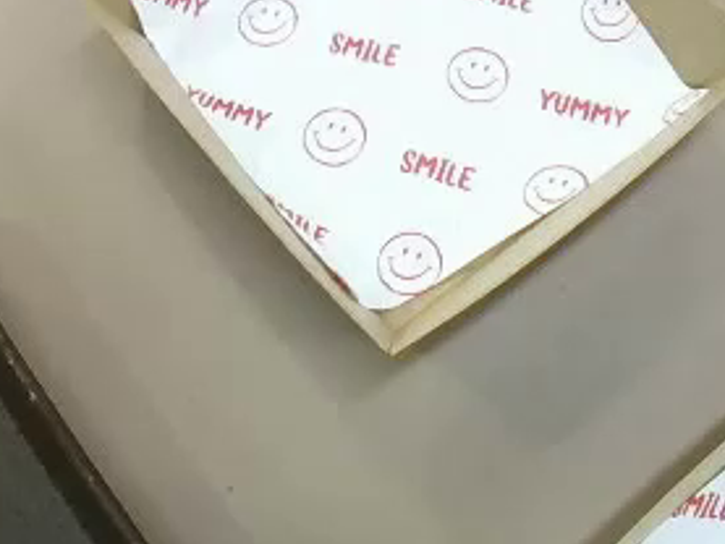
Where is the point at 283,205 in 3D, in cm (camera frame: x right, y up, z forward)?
(-2.2, 1.9, 26.4)

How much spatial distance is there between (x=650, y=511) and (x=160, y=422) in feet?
0.434

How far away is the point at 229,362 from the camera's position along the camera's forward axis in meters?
0.256

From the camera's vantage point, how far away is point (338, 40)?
277 millimetres

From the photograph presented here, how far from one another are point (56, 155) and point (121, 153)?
0.069ft

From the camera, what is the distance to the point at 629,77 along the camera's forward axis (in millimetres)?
268

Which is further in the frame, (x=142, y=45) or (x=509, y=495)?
(x=142, y=45)

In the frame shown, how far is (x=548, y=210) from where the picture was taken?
10.23 inches

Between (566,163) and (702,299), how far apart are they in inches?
2.11

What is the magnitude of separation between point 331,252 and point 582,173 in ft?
0.242

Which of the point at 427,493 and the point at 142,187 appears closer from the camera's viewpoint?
the point at 427,493

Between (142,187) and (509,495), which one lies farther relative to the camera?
(142,187)

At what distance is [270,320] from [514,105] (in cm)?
9.2

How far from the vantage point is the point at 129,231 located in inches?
10.57

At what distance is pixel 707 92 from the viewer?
258mm

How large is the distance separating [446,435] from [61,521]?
107 millimetres

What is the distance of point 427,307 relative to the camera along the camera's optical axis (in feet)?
0.830

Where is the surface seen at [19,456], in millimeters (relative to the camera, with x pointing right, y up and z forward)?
(-95, -50, 249)

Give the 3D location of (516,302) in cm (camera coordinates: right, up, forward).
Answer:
(4.2, -0.8, 25.6)

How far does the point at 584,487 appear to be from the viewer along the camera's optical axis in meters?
0.241

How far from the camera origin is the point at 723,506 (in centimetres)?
23.4
